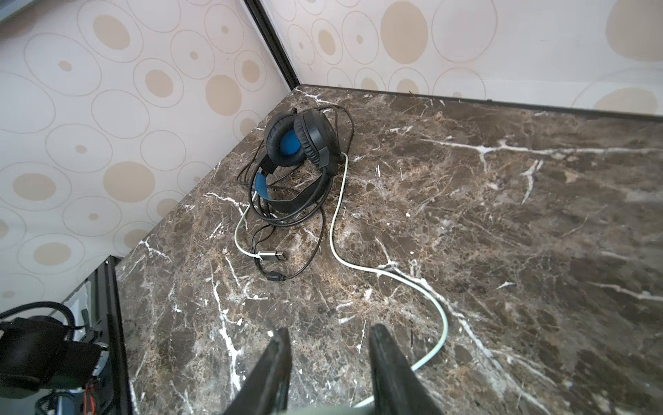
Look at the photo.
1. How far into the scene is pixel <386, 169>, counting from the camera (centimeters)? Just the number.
40.8
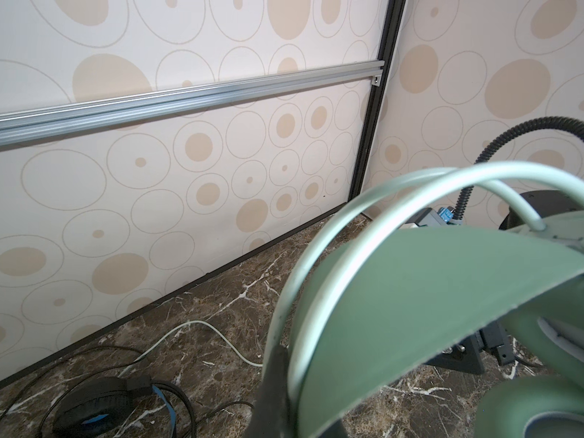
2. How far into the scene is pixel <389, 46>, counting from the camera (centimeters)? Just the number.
65.9
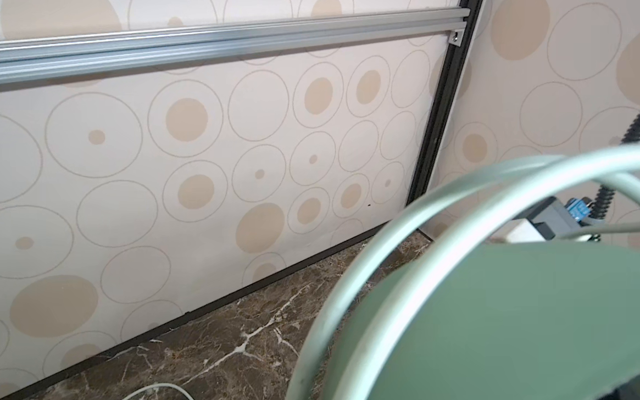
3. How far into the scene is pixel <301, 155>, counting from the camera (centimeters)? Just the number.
67.3
